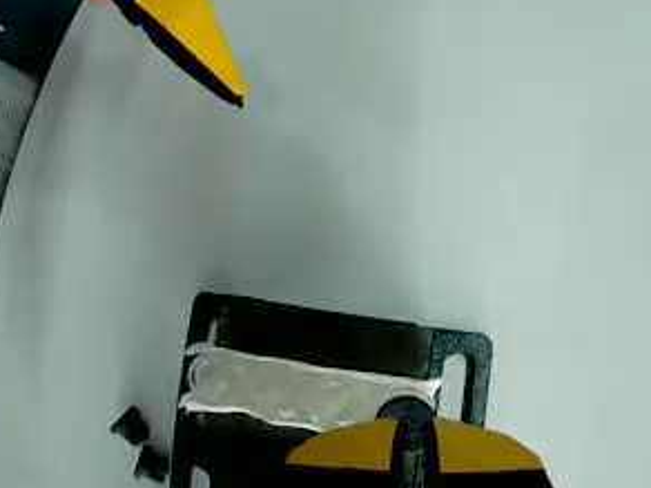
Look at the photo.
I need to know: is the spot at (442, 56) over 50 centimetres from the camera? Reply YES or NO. NO
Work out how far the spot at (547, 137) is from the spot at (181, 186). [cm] 19.0
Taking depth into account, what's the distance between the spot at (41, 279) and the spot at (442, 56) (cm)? 26.0
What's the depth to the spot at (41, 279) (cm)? 23.8
